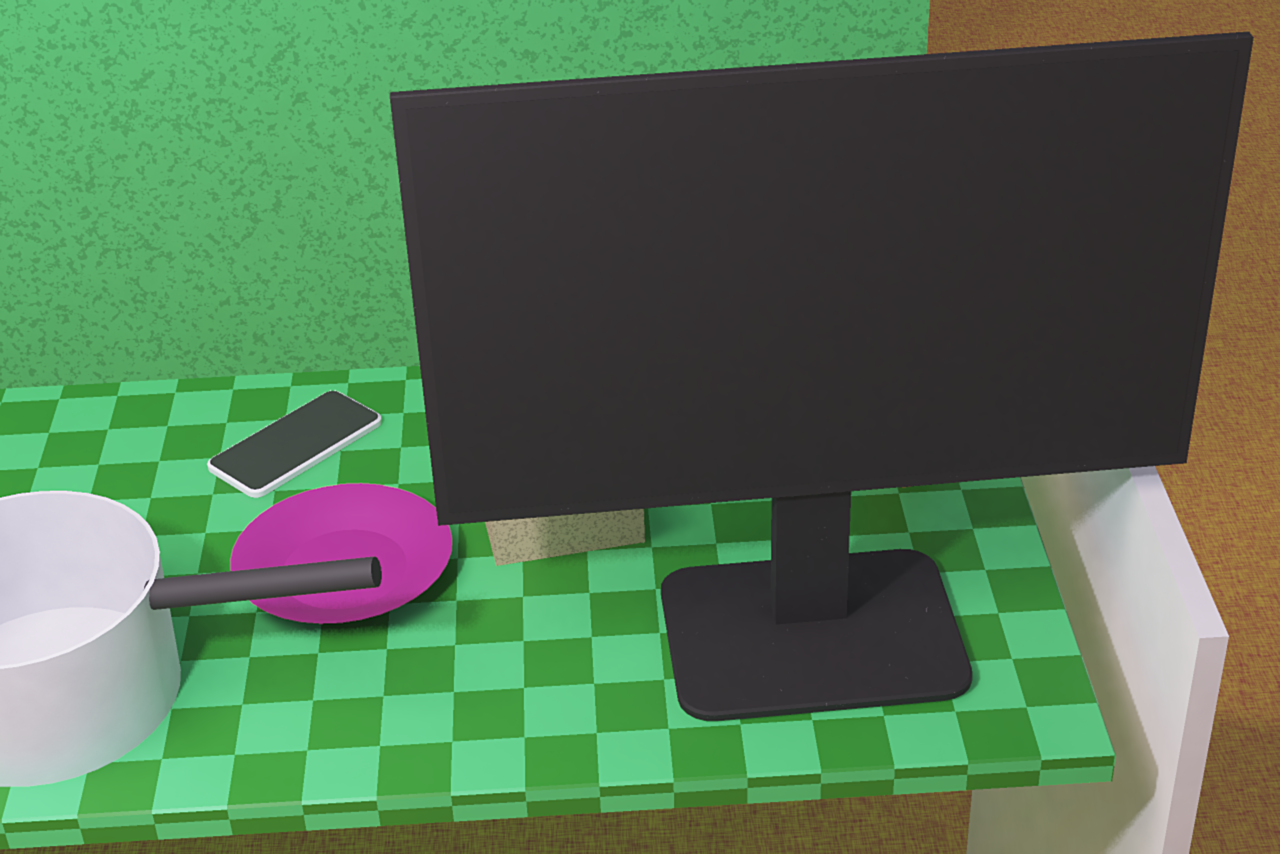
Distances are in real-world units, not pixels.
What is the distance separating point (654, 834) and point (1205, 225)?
4.163 feet

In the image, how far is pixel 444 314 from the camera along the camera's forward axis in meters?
1.351

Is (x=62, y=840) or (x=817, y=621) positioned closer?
(x=62, y=840)

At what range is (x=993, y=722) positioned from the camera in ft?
4.833

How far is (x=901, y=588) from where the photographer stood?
1.582 metres

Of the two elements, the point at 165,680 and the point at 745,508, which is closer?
the point at 165,680

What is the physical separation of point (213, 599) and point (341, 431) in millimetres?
361

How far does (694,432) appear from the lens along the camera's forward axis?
56.18 inches

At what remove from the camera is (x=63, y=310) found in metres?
2.226

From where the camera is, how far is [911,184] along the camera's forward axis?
1328mm

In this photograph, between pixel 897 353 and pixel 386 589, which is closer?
pixel 897 353

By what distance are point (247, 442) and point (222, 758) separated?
0.380 m

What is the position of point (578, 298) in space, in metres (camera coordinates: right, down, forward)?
(-0.041, -0.086, 1.354)

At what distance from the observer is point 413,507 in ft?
5.478

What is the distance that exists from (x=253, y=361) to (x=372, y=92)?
36.4 centimetres

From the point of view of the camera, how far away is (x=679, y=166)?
1.303 meters

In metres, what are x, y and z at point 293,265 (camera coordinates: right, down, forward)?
(-0.377, -0.176, 2.209)
